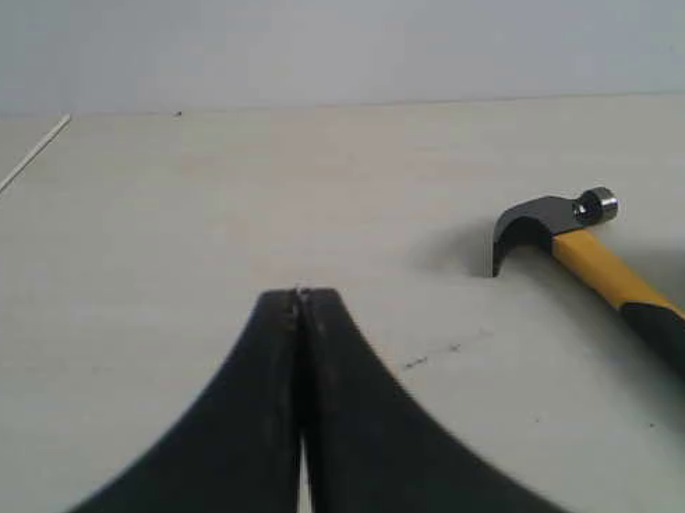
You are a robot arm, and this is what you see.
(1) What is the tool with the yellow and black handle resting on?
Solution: a pale flat surface
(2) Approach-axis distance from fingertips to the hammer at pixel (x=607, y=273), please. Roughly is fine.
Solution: 25 cm
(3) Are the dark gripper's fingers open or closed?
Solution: closed, or nearly closed
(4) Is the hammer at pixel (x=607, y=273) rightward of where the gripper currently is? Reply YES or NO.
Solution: YES
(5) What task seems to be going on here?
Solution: The gripper seems to be about to reach for and pick up the hammer.
